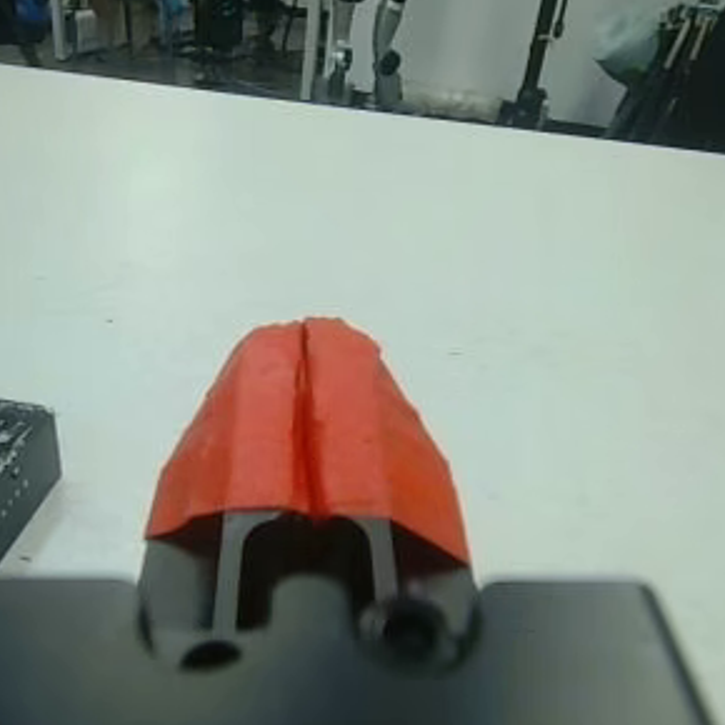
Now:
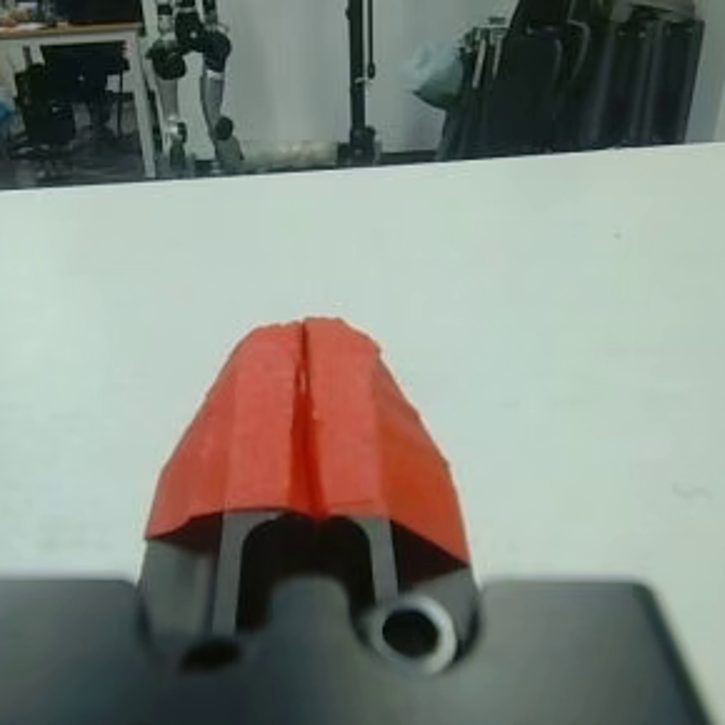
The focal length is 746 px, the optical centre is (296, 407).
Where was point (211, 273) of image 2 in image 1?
[369, 212]
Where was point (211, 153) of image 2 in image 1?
[370, 86]
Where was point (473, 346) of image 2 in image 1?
[624, 342]
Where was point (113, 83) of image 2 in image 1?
out of view
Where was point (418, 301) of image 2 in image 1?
[575, 284]
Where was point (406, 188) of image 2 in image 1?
[581, 165]
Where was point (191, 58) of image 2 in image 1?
out of view
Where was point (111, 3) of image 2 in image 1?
out of view
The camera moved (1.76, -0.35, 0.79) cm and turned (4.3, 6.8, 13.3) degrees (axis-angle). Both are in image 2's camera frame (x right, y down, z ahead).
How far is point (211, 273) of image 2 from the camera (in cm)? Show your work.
Same point in image 1: (369, 212)
Lens distortion: small
Corrected for the turn = (369, 212) rotated by (-4.3, -6.8, -13.3) degrees = (241, 269)
Disparity in x = 241 − 211 = 30 px
Pixels from centre = 241 − 296 = -55 px
Depth = (focal length × move right − pixels from centre × move ahead) ÷ disparity = (746 × 1.76 − (-55) × 0.79) ÷ 30 = (1312.96 − (-43.45)) ÷ 30 = 1356.41 ÷ 30 = 45.2 cm
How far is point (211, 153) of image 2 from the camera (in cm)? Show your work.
Same point in image 1: (370, 86)
Lens distortion: small
Corrected for the turn = (370, 86) rotated by (-4.3, -6.8, -13.3) degrees = (214, 152)
Disparity in x = 214 − 211 = 3 px, too small to triangulate
Depth by eye ≈ 314.8 cm
